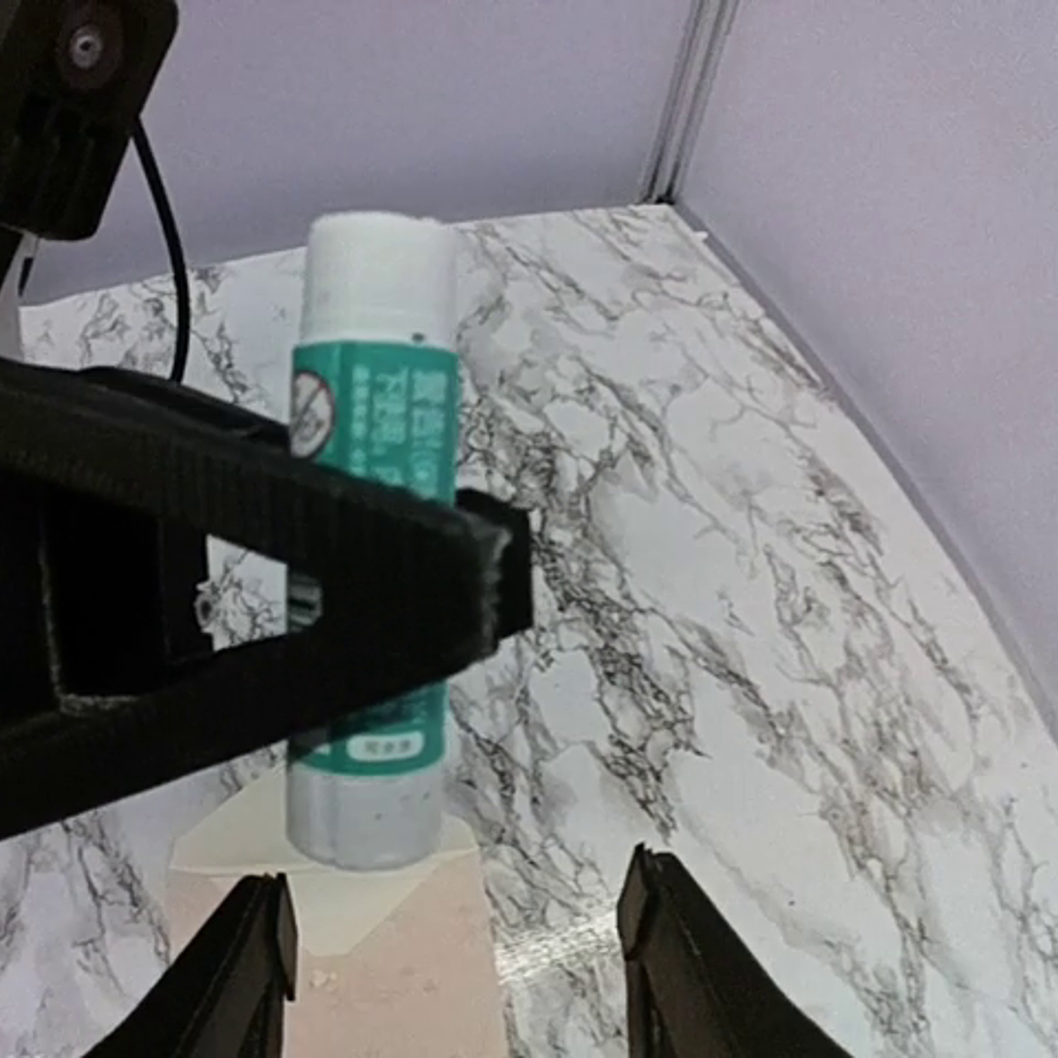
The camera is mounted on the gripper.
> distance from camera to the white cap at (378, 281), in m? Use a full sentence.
Looking through the camera, the white cap at (378, 281) is about 0.078 m away.
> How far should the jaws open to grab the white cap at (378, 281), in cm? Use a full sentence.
Width-wise, the white cap at (378, 281) comes in at 1.7 cm.
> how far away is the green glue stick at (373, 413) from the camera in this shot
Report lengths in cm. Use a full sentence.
Looking through the camera, the green glue stick at (373, 413) is about 7.8 cm away.
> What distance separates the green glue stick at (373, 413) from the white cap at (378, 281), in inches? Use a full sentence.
Taking depth into account, the green glue stick at (373, 413) and the white cap at (378, 281) are 0.6 in apart.
